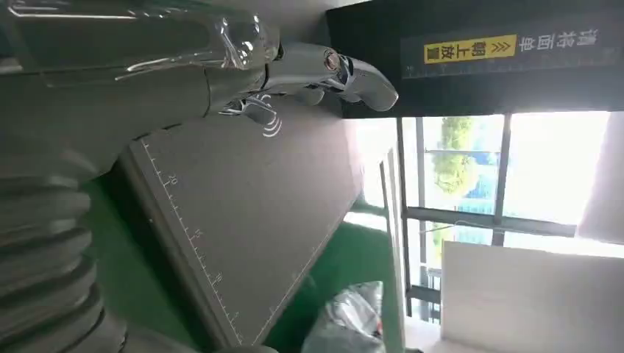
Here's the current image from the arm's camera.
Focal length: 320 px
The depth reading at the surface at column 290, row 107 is 34.2 cm.
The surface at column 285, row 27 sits 31.5 cm from the camera.
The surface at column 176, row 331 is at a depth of 25.2 cm.
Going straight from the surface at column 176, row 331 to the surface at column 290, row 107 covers 23.6 cm.
